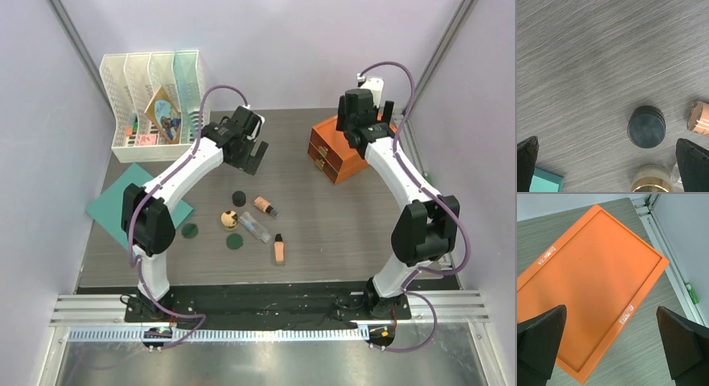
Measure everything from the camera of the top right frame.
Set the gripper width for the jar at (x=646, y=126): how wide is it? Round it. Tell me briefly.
Something like 0.04 m.
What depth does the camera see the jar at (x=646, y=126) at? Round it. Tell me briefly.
0.27 m or so.
